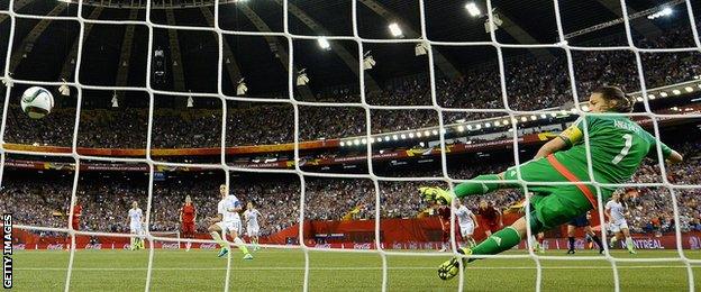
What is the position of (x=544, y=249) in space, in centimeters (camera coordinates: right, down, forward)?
(508, 273, 1492)

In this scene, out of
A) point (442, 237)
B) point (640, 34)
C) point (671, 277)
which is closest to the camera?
point (671, 277)

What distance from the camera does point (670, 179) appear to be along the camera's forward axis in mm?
18172

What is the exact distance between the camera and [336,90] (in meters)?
29.4

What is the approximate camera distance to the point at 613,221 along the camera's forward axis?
36.6ft

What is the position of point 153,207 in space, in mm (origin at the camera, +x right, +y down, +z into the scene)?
(-9832, 3053, 28375)

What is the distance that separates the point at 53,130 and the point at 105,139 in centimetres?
239

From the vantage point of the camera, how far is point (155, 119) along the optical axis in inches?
1228

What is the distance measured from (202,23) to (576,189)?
829 inches

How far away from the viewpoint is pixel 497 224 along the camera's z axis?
12453mm

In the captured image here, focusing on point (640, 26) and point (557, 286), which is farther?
point (640, 26)

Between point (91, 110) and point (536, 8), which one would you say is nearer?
point (536, 8)

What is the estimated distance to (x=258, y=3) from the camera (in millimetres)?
20750

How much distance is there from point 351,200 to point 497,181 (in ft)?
72.6

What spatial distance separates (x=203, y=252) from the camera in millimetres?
13805

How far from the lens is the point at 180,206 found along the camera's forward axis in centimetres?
2902

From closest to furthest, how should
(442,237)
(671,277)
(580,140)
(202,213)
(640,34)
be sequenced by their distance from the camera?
1. (580,140)
2. (671,277)
3. (442,237)
4. (640,34)
5. (202,213)

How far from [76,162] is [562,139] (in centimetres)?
317

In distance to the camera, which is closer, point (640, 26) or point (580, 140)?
point (580, 140)

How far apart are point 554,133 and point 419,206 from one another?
5.90 metres

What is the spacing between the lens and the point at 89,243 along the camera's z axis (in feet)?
76.4

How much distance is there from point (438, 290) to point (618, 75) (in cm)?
2008

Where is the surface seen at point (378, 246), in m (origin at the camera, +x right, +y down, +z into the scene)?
(0.17, 0.62, 3.52)
